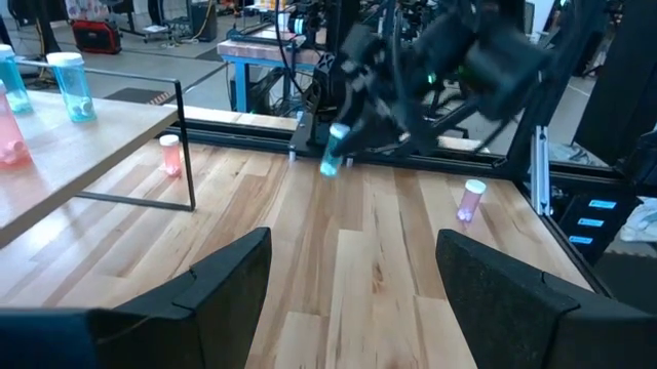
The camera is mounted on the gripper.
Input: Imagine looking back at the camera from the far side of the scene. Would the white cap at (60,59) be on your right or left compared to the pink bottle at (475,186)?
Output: Right
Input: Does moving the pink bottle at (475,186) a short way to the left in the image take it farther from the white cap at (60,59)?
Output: No
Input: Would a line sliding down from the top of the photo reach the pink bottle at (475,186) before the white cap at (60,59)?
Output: No
